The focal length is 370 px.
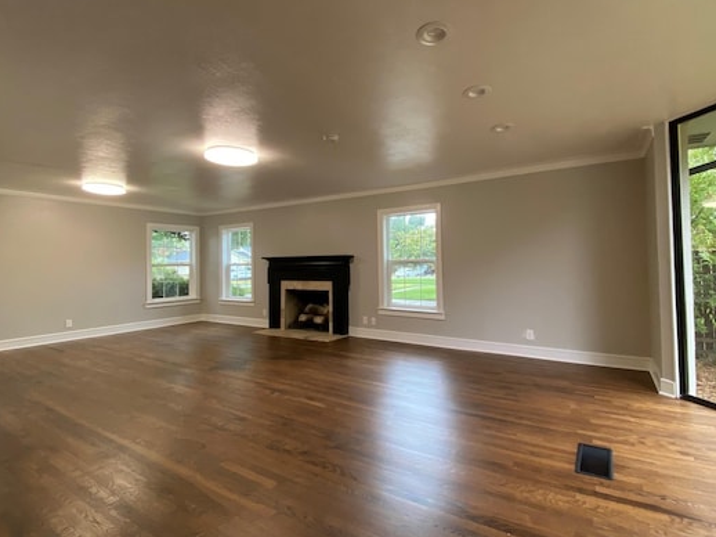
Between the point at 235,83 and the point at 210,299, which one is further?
the point at 210,299

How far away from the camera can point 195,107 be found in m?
2.88

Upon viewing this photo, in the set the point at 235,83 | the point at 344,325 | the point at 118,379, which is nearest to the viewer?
the point at 235,83

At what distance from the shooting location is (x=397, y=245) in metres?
6.05

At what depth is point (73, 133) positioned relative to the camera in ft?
11.6

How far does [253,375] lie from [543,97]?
398 cm

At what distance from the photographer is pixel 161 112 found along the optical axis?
2.99m

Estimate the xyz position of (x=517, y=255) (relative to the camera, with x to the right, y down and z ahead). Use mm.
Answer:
(2146, -185, 4790)

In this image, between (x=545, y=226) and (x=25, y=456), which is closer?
(x=25, y=456)

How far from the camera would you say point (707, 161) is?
2983 mm

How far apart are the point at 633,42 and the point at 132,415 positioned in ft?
14.7

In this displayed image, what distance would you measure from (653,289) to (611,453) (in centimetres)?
213

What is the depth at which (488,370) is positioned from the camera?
4.26m

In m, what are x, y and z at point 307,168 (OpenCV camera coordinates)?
(-0.62, -1.30, 4.74)

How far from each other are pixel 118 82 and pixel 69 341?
227 inches

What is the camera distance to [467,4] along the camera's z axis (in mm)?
1663

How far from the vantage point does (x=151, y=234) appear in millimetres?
7804

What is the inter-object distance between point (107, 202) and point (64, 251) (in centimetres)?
107

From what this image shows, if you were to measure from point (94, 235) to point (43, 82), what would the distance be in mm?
5256

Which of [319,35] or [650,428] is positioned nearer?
[319,35]

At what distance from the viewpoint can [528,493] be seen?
2012 mm

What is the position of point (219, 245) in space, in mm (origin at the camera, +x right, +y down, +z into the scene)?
(-3041, -536, 8479)

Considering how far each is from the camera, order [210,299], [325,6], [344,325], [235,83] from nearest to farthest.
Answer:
[325,6], [235,83], [344,325], [210,299]
